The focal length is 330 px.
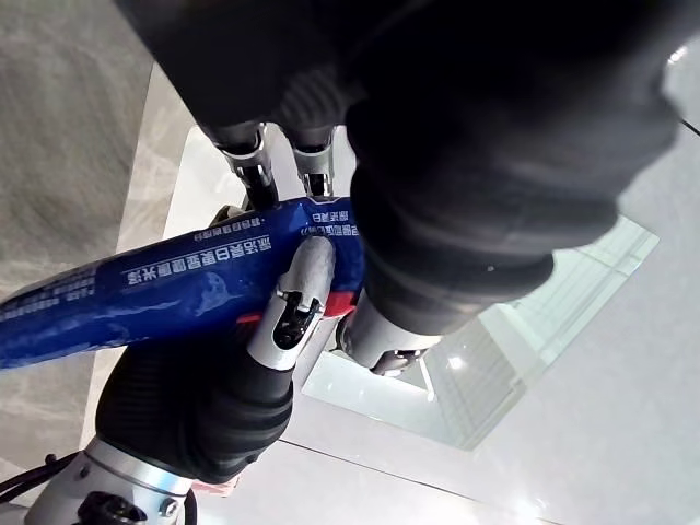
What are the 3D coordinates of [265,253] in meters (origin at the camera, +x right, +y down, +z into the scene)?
(-0.040, -0.008, 0.138)

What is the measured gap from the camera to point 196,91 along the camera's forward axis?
0.079 m

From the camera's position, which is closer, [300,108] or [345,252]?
[300,108]

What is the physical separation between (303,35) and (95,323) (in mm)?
141

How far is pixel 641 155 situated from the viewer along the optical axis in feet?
0.149

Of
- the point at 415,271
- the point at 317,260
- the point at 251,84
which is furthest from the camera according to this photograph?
the point at 317,260

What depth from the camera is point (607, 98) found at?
0.042m

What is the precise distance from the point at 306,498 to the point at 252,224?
3.844ft

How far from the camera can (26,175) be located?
0.718 ft

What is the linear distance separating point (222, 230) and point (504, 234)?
12.6 centimetres

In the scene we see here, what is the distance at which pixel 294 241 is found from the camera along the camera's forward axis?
139mm

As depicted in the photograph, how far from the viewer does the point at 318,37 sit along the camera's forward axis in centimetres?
6.2

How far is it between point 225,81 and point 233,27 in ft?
0.051

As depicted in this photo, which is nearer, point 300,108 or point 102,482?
point 300,108

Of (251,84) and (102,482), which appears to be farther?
(102,482)

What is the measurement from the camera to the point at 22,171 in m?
0.217

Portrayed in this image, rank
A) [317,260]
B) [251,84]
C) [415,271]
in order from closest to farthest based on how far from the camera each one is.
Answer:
[415,271] < [251,84] < [317,260]

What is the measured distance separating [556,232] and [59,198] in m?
0.300

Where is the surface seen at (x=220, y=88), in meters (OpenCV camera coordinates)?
(-0.034, -0.044, 0.079)

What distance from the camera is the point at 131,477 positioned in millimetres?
139

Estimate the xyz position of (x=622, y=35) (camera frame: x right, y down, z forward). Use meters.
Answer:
(0.034, -0.031, 0.043)

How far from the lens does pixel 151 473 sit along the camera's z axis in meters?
0.141
